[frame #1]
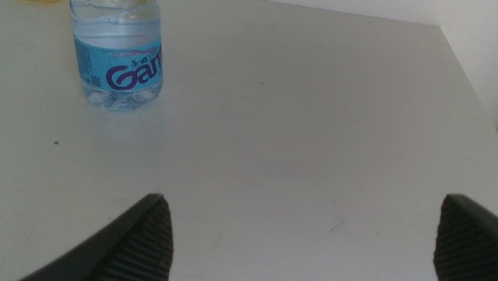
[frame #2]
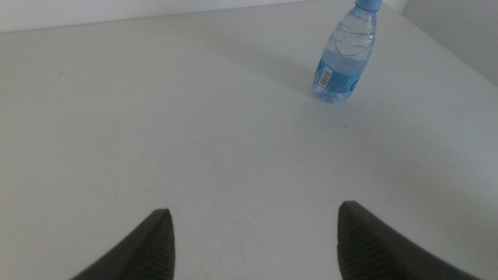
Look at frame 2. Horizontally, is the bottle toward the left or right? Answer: Right.
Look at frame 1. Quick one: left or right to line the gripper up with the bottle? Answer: Left.
